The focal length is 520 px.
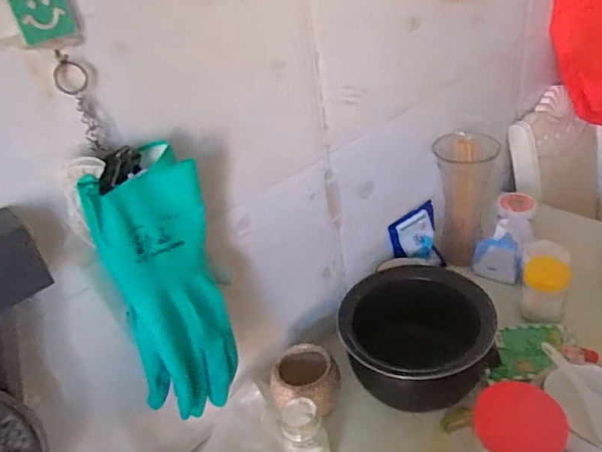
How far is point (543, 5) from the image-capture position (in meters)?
1.060

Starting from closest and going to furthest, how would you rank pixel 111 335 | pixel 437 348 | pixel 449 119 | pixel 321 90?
pixel 111 335 < pixel 321 90 < pixel 437 348 < pixel 449 119

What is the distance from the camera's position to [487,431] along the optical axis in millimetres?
567

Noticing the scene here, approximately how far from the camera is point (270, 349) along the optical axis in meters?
0.823

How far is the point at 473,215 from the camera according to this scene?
0.970 metres

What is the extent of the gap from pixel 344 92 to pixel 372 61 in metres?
0.069

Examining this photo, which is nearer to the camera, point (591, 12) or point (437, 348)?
point (437, 348)

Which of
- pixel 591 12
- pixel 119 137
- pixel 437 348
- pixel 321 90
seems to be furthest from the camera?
pixel 591 12

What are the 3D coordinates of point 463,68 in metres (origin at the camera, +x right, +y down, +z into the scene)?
(0.293, -0.284, 0.927)

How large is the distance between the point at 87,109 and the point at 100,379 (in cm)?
32.5

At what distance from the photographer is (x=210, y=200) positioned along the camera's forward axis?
640 millimetres

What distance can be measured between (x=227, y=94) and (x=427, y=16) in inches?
15.23

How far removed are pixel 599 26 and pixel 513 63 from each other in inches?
9.29

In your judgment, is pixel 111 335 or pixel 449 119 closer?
pixel 111 335

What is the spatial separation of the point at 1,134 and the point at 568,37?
1114mm

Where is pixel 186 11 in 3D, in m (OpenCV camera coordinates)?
(-0.116, -0.218, 0.545)

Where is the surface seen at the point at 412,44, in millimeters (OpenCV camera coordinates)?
(174, -284, 812)

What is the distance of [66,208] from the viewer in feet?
1.691

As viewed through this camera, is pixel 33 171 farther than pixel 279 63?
No

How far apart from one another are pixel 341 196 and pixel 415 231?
0.219m

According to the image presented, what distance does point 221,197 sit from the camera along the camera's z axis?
655 mm

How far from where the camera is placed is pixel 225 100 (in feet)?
2.012

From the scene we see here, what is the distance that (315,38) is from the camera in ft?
2.219
